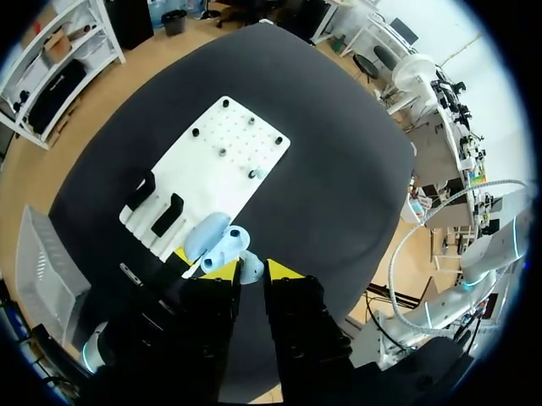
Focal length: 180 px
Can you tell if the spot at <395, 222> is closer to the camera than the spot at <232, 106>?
No.
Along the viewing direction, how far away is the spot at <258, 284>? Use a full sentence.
The distance from the camera to the spot at <258, 284> is 271 millimetres.
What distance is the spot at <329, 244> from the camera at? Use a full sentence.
The camera's distance to the spot at <329, 244> comes out to 306 millimetres.
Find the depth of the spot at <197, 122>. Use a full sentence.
The image puts the spot at <197, 122> at a depth of 283 millimetres.
